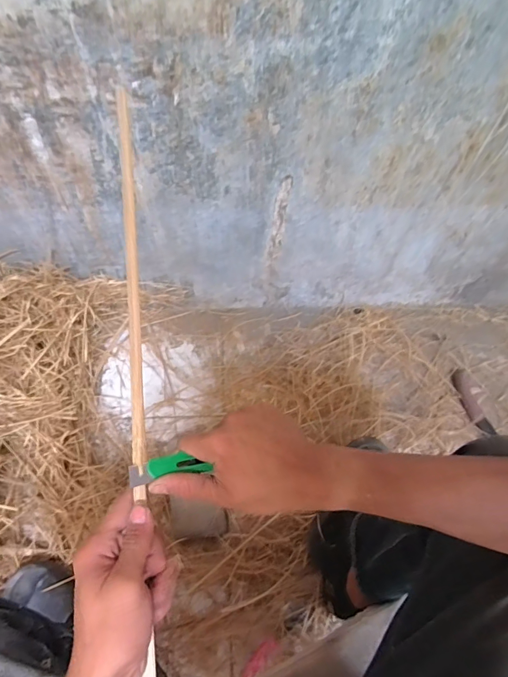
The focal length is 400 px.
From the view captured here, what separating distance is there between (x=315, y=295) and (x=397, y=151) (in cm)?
38.9

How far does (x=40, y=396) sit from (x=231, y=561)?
0.51 m

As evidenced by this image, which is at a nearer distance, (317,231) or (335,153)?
(335,153)

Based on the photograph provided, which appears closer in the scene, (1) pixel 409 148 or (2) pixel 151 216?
(1) pixel 409 148

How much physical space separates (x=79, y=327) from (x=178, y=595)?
0.62 m

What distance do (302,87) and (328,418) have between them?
2.041 ft

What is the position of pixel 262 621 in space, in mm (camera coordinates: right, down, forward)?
(16, 530, 690)

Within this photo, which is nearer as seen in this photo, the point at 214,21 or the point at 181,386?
the point at 214,21

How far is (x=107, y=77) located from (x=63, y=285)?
428 mm

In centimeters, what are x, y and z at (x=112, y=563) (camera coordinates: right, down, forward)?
(-10.6, 17.1, 28.3)

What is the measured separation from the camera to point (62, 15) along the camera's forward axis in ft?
1.91

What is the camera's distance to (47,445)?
0.79 metres

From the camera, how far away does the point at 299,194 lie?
826 millimetres

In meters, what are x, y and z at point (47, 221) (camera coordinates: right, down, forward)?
(-0.412, -0.224, 0.836)

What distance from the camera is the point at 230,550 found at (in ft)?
2.41

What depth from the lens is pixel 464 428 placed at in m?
0.93

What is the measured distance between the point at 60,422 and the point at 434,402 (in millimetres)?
858

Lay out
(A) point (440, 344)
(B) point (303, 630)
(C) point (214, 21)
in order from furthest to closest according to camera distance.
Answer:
1. (A) point (440, 344)
2. (B) point (303, 630)
3. (C) point (214, 21)

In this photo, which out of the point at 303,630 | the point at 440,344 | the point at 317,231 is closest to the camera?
the point at 303,630

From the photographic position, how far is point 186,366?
1.00m

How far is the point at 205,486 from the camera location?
32.8 cm

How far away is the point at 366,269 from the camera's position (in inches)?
39.66

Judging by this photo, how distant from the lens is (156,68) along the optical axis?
638 millimetres
